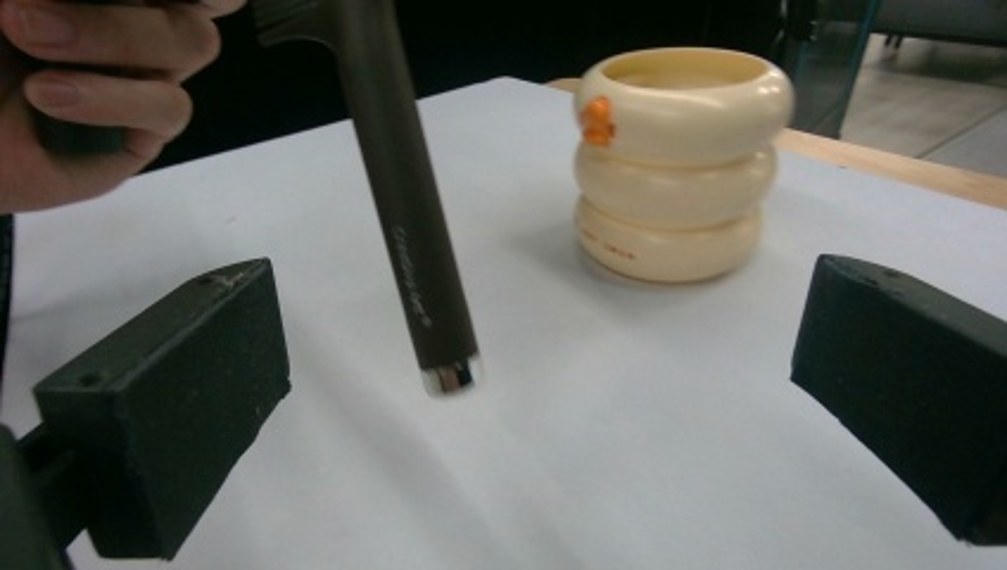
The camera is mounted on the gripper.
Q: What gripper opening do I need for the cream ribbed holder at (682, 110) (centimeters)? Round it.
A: Best guess: 10 centimeters.
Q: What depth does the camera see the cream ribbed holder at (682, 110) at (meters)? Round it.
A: That's 0.22 meters.
